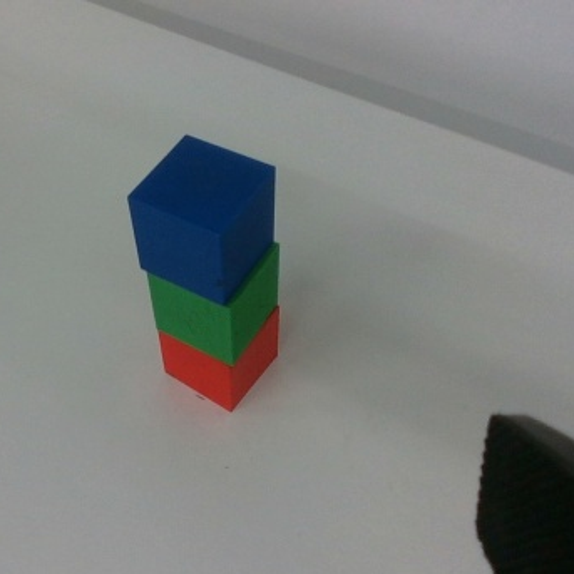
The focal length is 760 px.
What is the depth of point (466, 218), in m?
0.533
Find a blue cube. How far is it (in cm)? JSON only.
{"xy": [203, 199], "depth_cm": 34.8}
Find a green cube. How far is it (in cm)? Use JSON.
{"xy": [213, 327], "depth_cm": 39.1}
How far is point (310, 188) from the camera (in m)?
0.561
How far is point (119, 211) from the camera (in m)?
0.560
